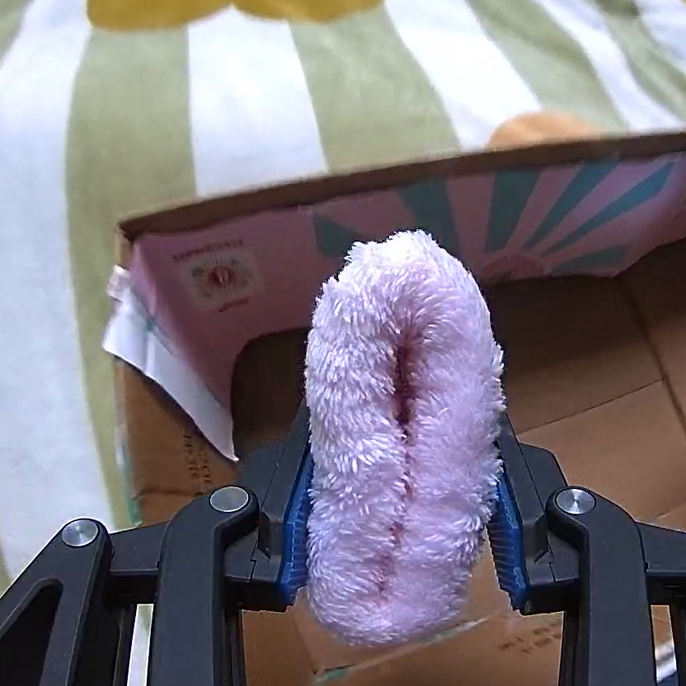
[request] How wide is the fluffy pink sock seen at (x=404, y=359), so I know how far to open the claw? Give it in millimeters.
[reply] Around 31 millimeters
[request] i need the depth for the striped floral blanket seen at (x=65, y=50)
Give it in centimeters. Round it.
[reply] Around 26 centimeters
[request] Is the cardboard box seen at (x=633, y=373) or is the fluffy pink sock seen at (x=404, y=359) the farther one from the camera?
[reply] The cardboard box
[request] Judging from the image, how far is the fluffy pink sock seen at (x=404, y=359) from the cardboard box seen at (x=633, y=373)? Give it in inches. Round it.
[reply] Around 8 inches
